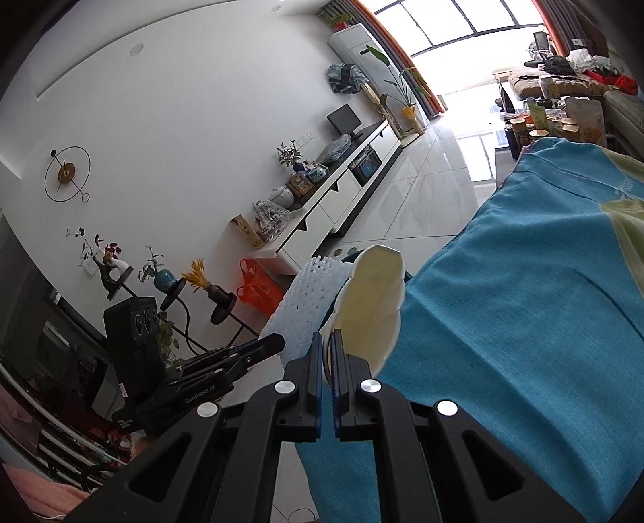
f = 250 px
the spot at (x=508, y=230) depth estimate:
16 cm
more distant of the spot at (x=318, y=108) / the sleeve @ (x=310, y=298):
The spot at (x=318, y=108)
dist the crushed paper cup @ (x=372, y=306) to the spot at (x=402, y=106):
340 cm
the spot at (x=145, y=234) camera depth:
132 cm
